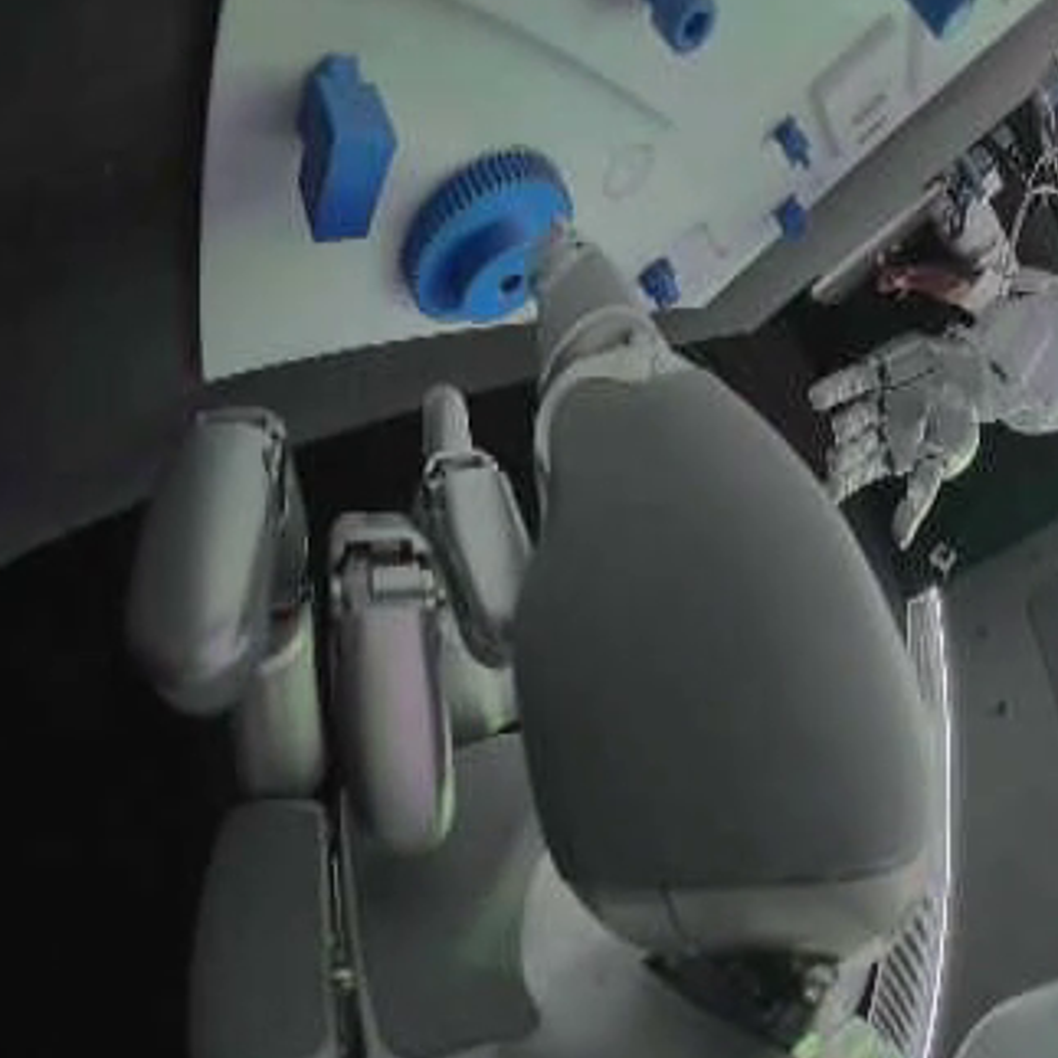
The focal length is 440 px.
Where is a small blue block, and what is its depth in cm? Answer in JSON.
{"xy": [342, 145], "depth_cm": 6.4}
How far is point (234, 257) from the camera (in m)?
0.093
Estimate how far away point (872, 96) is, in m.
0.176
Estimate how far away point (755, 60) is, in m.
0.128
